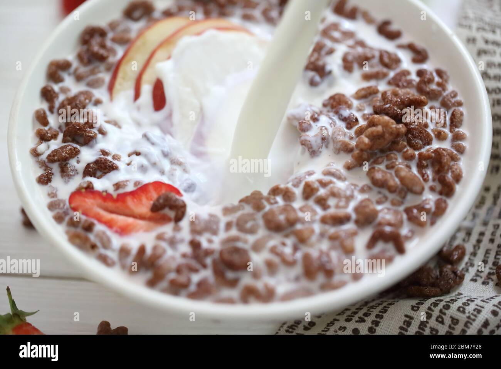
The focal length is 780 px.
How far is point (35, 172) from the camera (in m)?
0.264
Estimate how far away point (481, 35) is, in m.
0.321
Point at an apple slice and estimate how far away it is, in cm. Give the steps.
Position in the image: (170, 46)
Endpoints: (135, 86), (219, 18)
Span in the image = √((219 − 135)² + (86 − 18)²) = 108 px
Actual span ≈ 4.2 cm
Distance = focal length × actual span ÷ span in the image = 780 × 4.2 ÷ 108 = 30.3 cm
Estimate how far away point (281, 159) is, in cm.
28.2
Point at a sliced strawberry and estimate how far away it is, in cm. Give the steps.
Position in the image: (123, 208)
Endpoints: (70, 207), (182, 195)
Span in the image = √((182 − 70)² + (207 − 195)²) = 113 px
Actual span ≈ 3.6 cm
Distance = focal length × actual span ÷ span in the image = 780 × 3.6 ÷ 113 = 24.8 cm
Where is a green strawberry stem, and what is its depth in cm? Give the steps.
Position in the image: (15, 308)
Endpoints: (7, 286), (25, 320)
Span in the image = √((25 − 7)² + (320 − 286)²) = 38 px
Actual span ≈ 1.4 cm
Distance = focal length × actual span ÷ span in the image = 780 × 1.4 ÷ 38 = 28.7 cm
